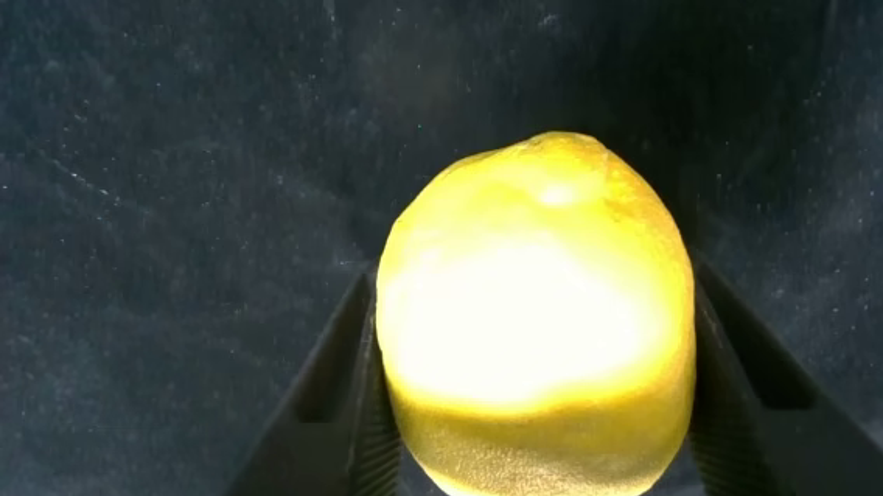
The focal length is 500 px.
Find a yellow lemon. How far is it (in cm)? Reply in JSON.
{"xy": [537, 282], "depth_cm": 7.8}
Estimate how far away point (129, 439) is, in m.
0.142
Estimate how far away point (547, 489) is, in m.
0.086
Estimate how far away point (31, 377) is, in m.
0.127
